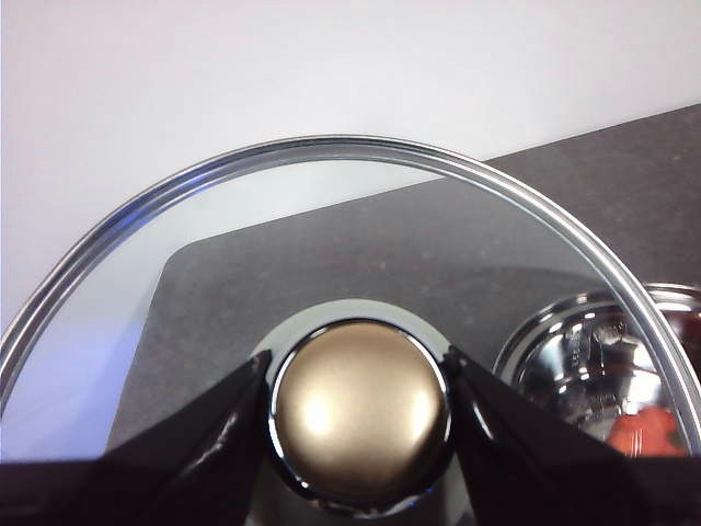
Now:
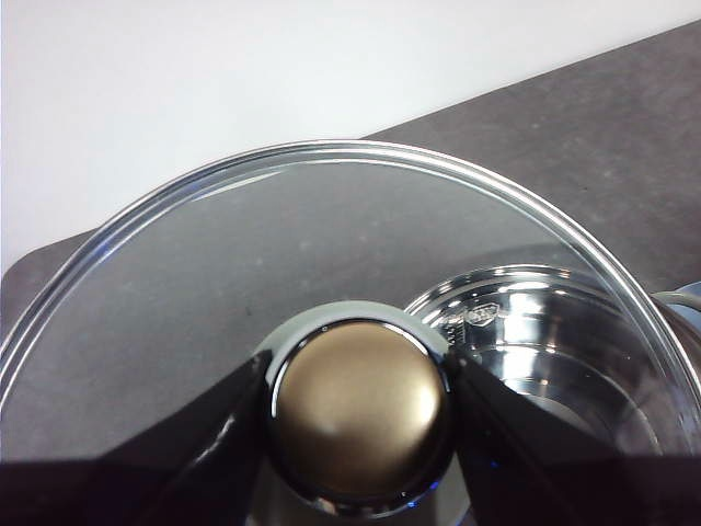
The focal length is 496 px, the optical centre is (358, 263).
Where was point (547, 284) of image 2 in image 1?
[688, 307]
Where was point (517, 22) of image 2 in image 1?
[664, 54]
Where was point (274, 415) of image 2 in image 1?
moved
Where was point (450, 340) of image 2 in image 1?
[575, 351]
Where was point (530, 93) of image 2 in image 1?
[672, 125]
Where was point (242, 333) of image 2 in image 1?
hidden
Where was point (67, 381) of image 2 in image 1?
[211, 350]
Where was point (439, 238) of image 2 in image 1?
[564, 260]
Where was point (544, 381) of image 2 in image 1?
[669, 408]
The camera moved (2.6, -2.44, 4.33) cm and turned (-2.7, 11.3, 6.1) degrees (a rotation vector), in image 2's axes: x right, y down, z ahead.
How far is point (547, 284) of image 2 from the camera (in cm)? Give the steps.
Match in image 1: (688, 307)
Lens distortion: small
Corrected for the turn = (688, 307) rotated by (2.7, -11.3, -6.1) degrees = (563, 253)
Disparity in y = 253 - 284 = -31 px
Pixels from centre = 253 - 263 = -10 px
Depth = (focal length * move down - pixels from centre * move ahead) / disparity = (496 * (-2.44) - (-10) * 4.33) / (-31) = (-1210.24 - (-43.3)) / (-31) = -1166.94 / (-31) = 37.6 cm
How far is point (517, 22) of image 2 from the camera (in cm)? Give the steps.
Match in image 1: (664, 54)
Lens distortion: small
Corrected for the turn = (664, 54) rotated by (2.7, -11.3, -6.1) degrees = (525, 22)
Disparity in x = 525 - 517 = 8 px, too small to triangulate
Depth by eye ≈ 79.4 cm
